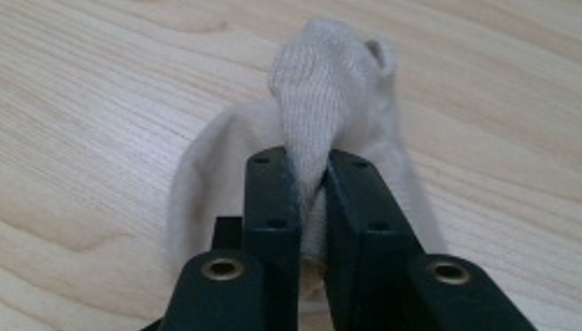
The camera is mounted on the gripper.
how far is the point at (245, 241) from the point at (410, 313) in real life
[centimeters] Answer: 2.6
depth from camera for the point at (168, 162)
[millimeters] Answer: 177
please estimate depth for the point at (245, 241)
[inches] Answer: 3.1
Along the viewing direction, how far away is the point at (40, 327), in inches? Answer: 5.8
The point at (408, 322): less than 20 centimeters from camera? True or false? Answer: true
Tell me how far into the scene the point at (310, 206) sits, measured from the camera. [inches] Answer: 4.4
